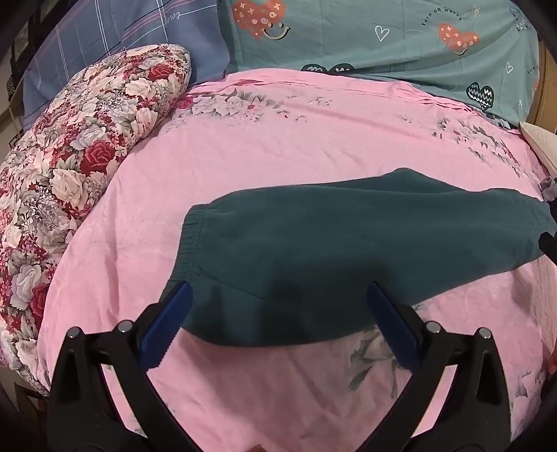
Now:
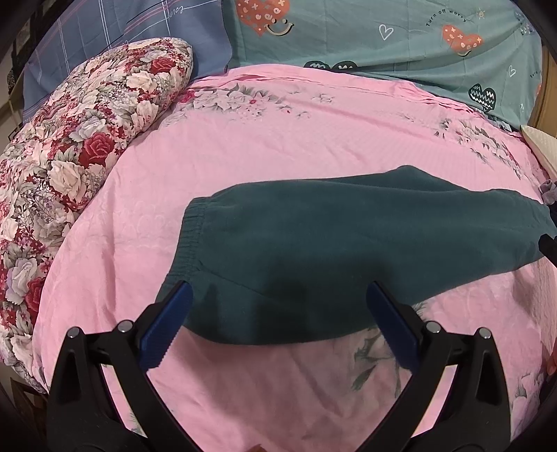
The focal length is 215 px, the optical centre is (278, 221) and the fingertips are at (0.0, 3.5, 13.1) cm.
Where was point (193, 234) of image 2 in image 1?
[192, 241]
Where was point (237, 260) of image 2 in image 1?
[234, 265]
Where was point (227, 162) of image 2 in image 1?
[226, 167]
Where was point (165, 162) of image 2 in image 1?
[166, 168]
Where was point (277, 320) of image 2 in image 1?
[274, 322]
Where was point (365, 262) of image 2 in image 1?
[361, 265]
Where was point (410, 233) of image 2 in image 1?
[406, 235]
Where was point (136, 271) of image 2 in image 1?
[138, 276]
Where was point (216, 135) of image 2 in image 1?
[215, 141]
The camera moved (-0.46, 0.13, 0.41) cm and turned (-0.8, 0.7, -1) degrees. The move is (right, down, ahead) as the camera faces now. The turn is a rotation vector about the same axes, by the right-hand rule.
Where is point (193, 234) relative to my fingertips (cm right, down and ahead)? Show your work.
Same point in image 1: (192, 241)
Lens distortion: small
Corrected for the turn = (192, 241) rotated by (0.8, -0.7, 1) degrees = (189, 237)
Shift in x = 189 − 193 = -4 px, too small to triangulate
Depth by eye ≈ 15.9 cm
Right of the camera ≈ -6.7 cm
Down from the camera ≈ 1.1 cm
From the fingertips = (right, down, depth) − fingertips = (-6.7, 1.1, 15.9) − (0.0, 3.5, 13.1) = (-6.7, -2.4, 2.8) cm
Between the fingers? no
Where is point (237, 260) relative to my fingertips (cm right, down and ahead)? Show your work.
Same point in image 1: (234, 265)
Lens distortion: small
Corrected for the turn = (234, 265) rotated by (0.8, -0.7, 1) degrees = (231, 261)
Shift in x = 231 − 237 = -6 px, too small to triangulate
Depth by eye ≈ 15.0 cm
Right of the camera = (x − centre x) × depth / focal length = (237 − 278) × 15.0 / 215 = -2.9 cm
Down from the camera = (y − centre y) × depth / focal length = (260 − 221) × 15.0 / 215 = 2.7 cm
From the fingertips = (right, down, depth) − fingertips = (-2.9, 2.7, 15.0) − (0.0, 3.5, 13.1) = (-2.9, -0.8, 1.9) cm
Between the fingers? no
